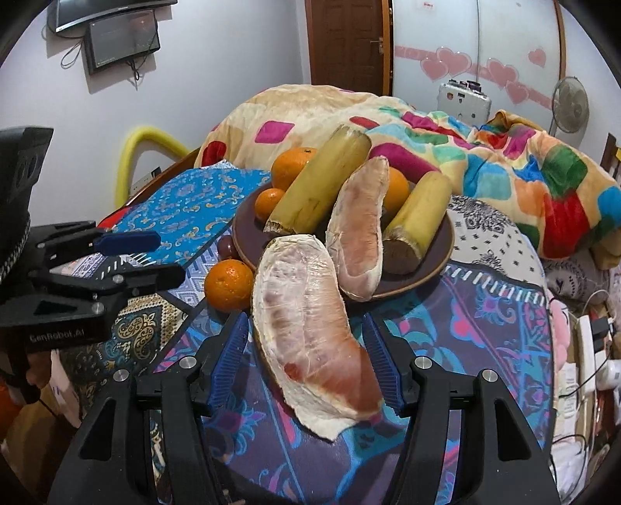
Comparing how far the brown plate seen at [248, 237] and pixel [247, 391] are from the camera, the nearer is pixel [247, 391].
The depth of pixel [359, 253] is 13.2 cm.
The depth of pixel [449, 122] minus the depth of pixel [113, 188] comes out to -18.6 cm.
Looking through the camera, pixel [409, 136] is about 48.3 cm away.
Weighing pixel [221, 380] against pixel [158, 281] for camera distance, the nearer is pixel [221, 380].
